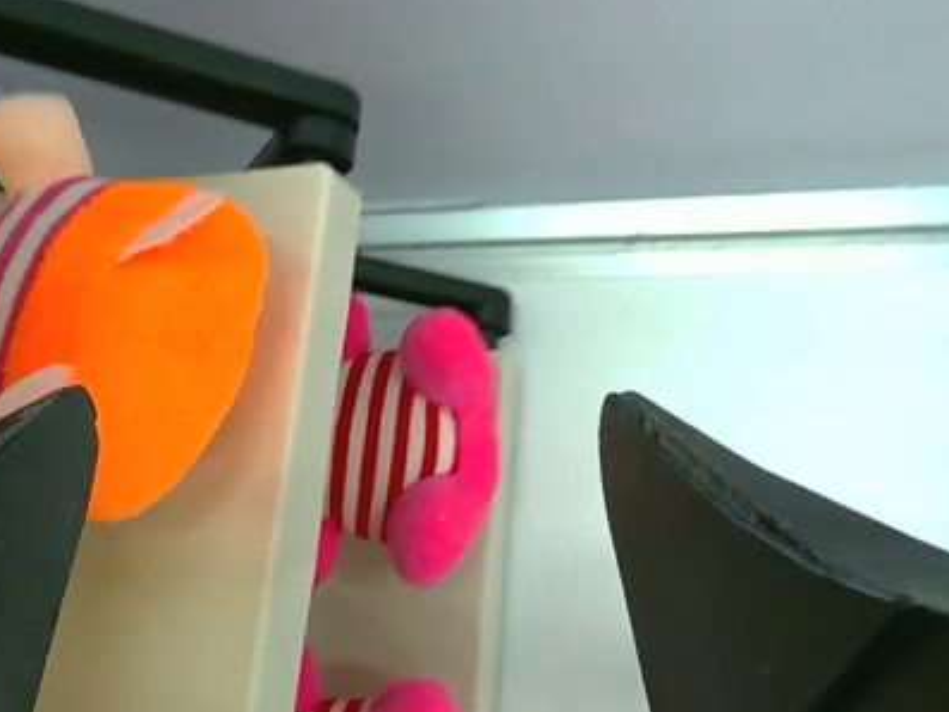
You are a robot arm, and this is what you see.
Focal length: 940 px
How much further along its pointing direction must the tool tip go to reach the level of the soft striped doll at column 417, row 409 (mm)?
139 mm

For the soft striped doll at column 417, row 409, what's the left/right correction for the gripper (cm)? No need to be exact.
2 cm to the right

